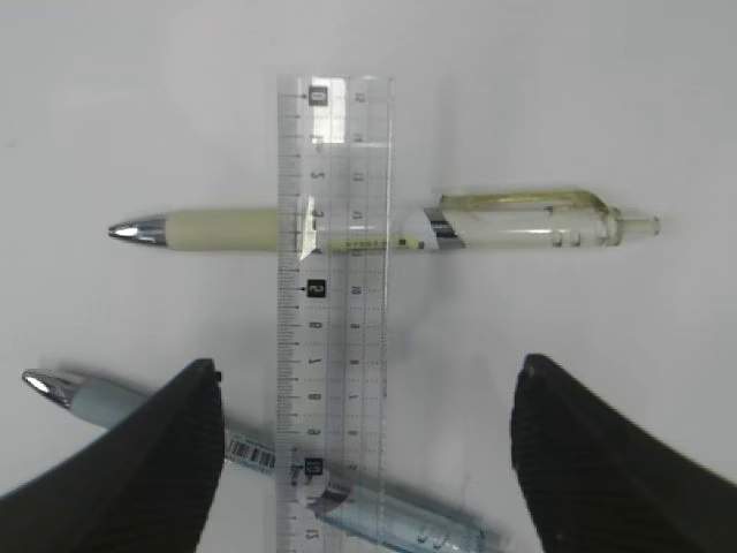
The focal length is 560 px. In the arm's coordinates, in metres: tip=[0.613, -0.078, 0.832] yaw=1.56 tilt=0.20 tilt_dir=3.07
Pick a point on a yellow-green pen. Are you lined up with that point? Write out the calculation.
Yellow-green pen: at (380, 227)
Where the gripper would land: (361, 321)
Gap right in the picture ≈ 0.005 m
Gap up in the picture ≈ 0.025 m
Picture right, in the arm's axes = (cos(yaw), sin(yaw)) = (cos(1.56), sin(1.56)) = (0.011, 1.000)
Picture up, in the arm's axes = (-sin(yaw), cos(yaw)) = (-1.000, 0.011)
Move = gap right * picture right + gap up * picture up = 0.005 * (0.011, 1.000) + 0.025 * (-1.000, 0.011) = (-0.025, 0.005) m
Goal = tip + move = (0.613, -0.078) + (-0.025, 0.005) = (0.588, -0.073) m
Distance to move = sqrt((-0.025)^2 + 0.005^2) = 0.025 m
Lined up (within 0.02 m)? 0.025 >= 0.02, so no
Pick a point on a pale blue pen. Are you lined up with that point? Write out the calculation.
Pale blue pen: at (380, 519)
Where the gripper would land: (361, 321)
Gap right in the picture ≈ 0.006 m
Gap up in the picture ≈ -0.059 m
Picture right, in the arm's axes = (cos(yaw), sin(yaw)) = (cos(1.56), sin(1.56)) = (0.011, 1.000)
Picture up, in the arm's axes = (-sin(yaw), cos(yaw)) = (-1.000, 0.011)
Move = gap right * picture right + gap up * picture up = 0.006 * (0.011, 1.000) + (-0.059) * (-1.000, 0.011) = (0.059, 0.005) m
Goal = tip + move = (0.613, -0.078) + (0.059, 0.005) = (0.672, -0.073) m
Distance to move = sqrt(0.059^2 + 0.005^2) = 0.059 m
Lined up (within 0.02 m)? 0.059 >= 0.02, so no
